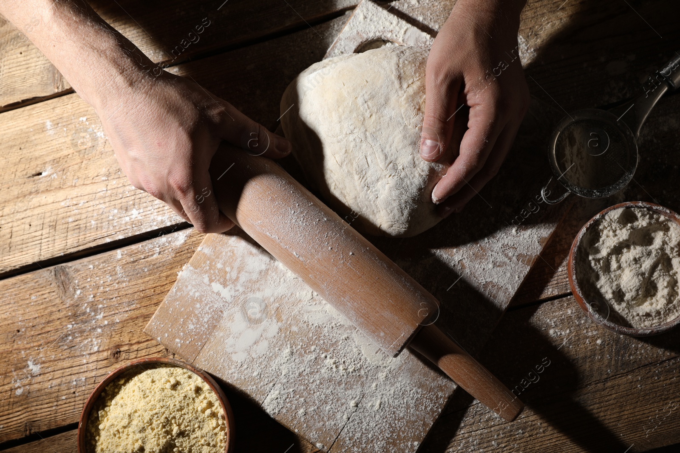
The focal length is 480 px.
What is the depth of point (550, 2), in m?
0.46
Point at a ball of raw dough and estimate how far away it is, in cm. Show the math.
Location: (365, 139)
Endpoints: (339, 57), (398, 235)
Apparent size = sqrt((398 - 339)^2 + (235 - 57)^2) = 188 px
Physical size: about 14.6 cm
Depth = focal length * physical size / apparent size = 480 * 14.6 / 188 = 37.3 cm
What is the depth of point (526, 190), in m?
0.43
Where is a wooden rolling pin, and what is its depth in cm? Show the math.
Location: (346, 268)
Endpoints: (216, 157), (517, 415)
Apparent size = sqrt((517 - 216)^2 + (415 - 157)^2) = 396 px
Physical size: about 29.1 cm
Depth = focal length * physical size / apparent size = 480 * 29.1 / 396 = 35.3 cm
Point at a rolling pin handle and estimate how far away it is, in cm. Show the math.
Location: (466, 371)
Endpoints: (419, 332), (518, 415)
Apparent size = sqrt((518 - 419)^2 + (415 - 332)^2) = 129 px
Physical size: about 9.9 cm
Depth = focal length * physical size / apparent size = 480 * 9.9 / 129 = 36.8 cm
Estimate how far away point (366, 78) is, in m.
0.37
